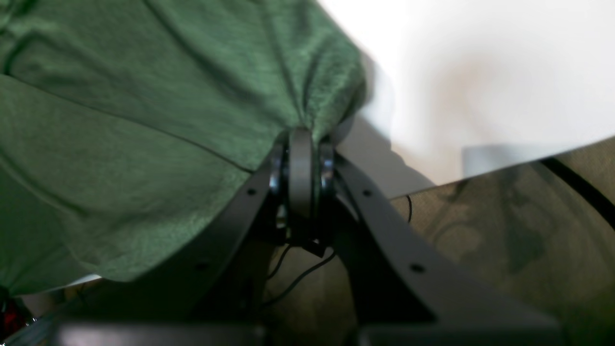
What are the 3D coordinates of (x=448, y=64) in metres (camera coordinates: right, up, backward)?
(0.067, 0.052, -0.125)

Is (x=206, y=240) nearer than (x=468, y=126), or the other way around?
(x=206, y=240)

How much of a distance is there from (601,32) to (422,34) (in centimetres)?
6.8

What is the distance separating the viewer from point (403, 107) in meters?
0.137

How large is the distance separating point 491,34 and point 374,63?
0.051 meters

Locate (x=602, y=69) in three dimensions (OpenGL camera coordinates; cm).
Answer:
(12.0, 4.2, -10.5)

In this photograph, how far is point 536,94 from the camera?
0.115 meters

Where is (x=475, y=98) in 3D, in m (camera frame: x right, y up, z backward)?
(0.080, 0.036, -0.125)

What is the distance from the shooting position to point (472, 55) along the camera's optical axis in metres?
0.121

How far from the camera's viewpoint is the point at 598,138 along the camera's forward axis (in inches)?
4.38

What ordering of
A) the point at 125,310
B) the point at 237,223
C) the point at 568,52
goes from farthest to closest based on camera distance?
the point at 568,52, the point at 237,223, the point at 125,310

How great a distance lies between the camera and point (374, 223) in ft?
0.231

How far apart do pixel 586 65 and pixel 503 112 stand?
3.3 cm

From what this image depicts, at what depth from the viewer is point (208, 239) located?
65 mm

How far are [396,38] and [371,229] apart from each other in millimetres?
106

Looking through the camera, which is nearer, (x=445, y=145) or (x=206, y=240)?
(x=206, y=240)

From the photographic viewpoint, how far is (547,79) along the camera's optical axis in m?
0.113

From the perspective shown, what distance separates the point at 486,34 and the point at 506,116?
0.038 m

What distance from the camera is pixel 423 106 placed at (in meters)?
0.134

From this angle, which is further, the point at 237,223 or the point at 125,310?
the point at 237,223

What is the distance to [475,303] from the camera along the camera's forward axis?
4.8cm

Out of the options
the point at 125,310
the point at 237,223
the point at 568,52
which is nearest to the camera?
the point at 125,310

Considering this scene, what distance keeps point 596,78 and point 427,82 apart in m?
0.065
